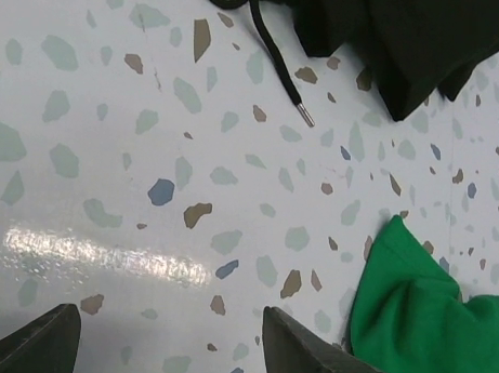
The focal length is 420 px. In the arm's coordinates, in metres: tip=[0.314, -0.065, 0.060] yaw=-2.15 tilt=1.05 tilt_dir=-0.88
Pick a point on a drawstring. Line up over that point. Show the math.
Drawstring: pixel (296, 96)
Spot straight below the gripper: (119, 312)
Offset right in the picture ≈ 0.107 m
Offset up in the picture ≈ 0.129 m
Picture right, in the arm's axes = (cos(yaw), sin(yaw)) = (cos(-2.15), sin(-2.15)) = (-0.547, -0.837)
Picture up, in the arm's axes = (-sin(yaw), cos(yaw)) = (0.837, -0.547)
Move = offset right · picture right + offset up · picture up = 0.107 · (-0.547, -0.837) + 0.129 · (0.837, -0.547) = (0.049, -0.160) m
New position = tip + move = (0.314, -0.065) + (0.049, -0.160) = (0.363, -0.225) m
Distance to move = √(0.049² + (-0.160)²) = 0.167 m
Lined up to begin with (within 0.02 m)? 0.167 ≥ 0.02, so no
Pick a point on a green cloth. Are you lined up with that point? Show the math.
Green cloth: pixel (465, 350)
Spot straight below the gripper: (119, 312)
Offset right in the picture ≈ 0.212 m
Offset up in the picture ≈ -0.025 m
Picture right, in the arm's axes = (cos(yaw), sin(yaw)) = (cos(-2.15), sin(-2.15)) = (-0.547, -0.837)
Picture up, in the arm's axes = (-sin(yaw), cos(yaw)) = (0.837, -0.547)
Move = offset right · picture right + offset up · picture up = 0.212 · (-0.547, -0.837) + (-0.025) · (0.837, -0.547) = (-0.137, -0.164) m
New position = tip + move = (0.314, -0.065) + (-0.137, -0.164) = (0.177, -0.229) m
Distance to move = √((-0.137)² + (-0.164)²) = 0.214 m
Lined up (within 0.02 m)? 0.214 ≥ 0.02, so no
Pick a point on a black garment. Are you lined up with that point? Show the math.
Black garment: pixel (422, 36)
Spot straight below the gripper: (119, 312)
Offset right in the picture ≈ 0.181 m
Offset up in the picture ≈ 0.173 m
Picture right, in the arm's axes = (cos(yaw), sin(yaw)) = (cos(-2.15), sin(-2.15)) = (-0.547, -0.837)
Picture up, in the arm's axes = (-sin(yaw), cos(yaw)) = (0.837, -0.547)
Move = offset right · picture right + offset up · picture up = 0.181 · (-0.547, -0.837) + 0.173 · (0.837, -0.547) = (0.046, -0.246) m
New position = tip + move = (0.314, -0.065) + (0.046, -0.246) = (0.360, -0.311) m
Distance to move = √(0.046² + (-0.246)²) = 0.250 m
Lined up (within 0.02 m)? 0.250 ≥ 0.02, so no
